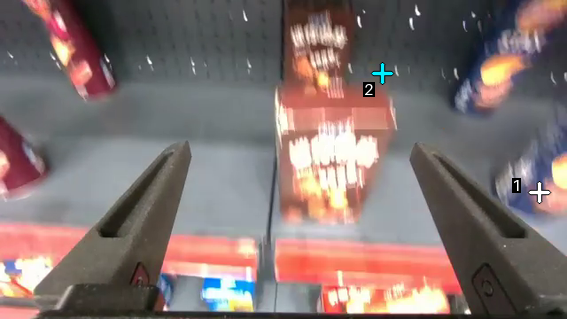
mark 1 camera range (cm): 30.9
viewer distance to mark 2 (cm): 49.5
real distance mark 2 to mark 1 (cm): 28.0
